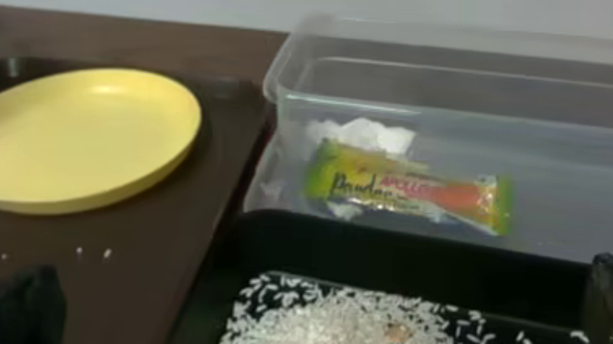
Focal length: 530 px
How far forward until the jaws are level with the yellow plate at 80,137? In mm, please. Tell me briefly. Something like 302mm.
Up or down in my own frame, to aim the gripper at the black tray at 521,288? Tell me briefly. Go down.
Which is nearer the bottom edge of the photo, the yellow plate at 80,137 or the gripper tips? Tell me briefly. The gripper tips are closer to the bottom edge than the yellow plate at 80,137.
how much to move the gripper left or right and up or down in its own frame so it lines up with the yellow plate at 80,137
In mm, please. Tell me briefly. Shift 188mm to the left and 121mm down.
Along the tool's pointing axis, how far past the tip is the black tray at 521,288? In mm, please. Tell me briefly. About 142mm along the axis.
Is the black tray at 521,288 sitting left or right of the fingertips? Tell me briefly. Looks like right.
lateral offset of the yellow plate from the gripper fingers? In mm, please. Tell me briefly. 188mm to the left, roughly.
